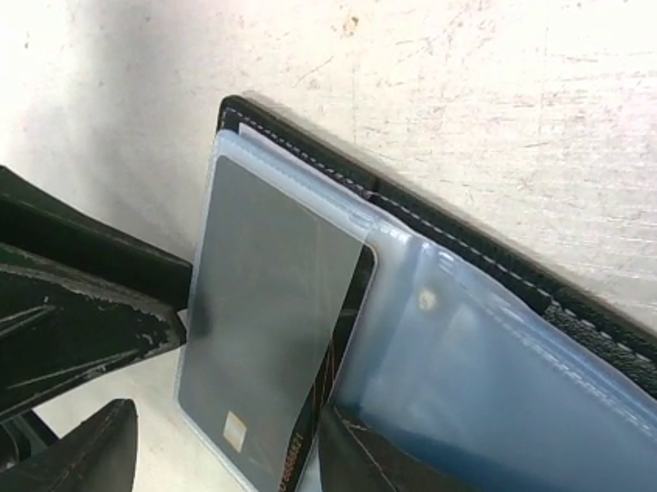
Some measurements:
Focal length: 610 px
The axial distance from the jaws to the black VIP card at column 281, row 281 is 25 millimeters.
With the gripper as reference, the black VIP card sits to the right.
